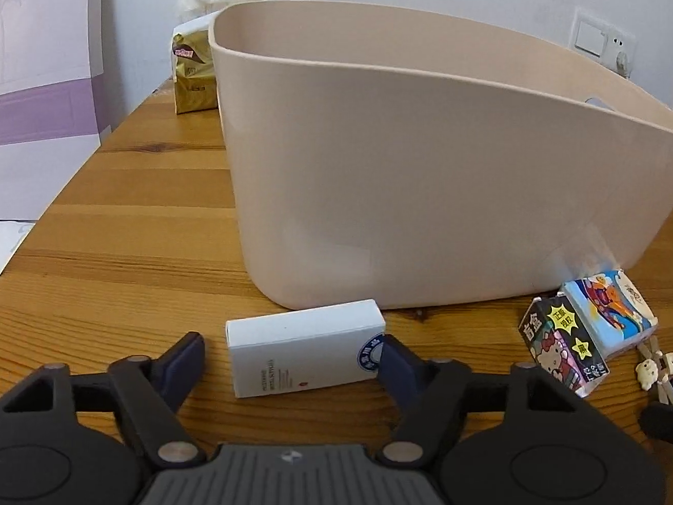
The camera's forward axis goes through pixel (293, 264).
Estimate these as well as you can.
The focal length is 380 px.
Input: Output the position of the colourful cartoon tissue pack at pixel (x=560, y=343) relative to the camera: x, y, z in meters, axes x right, y up, z backward.
Output: [0.122, -0.043, -0.140]
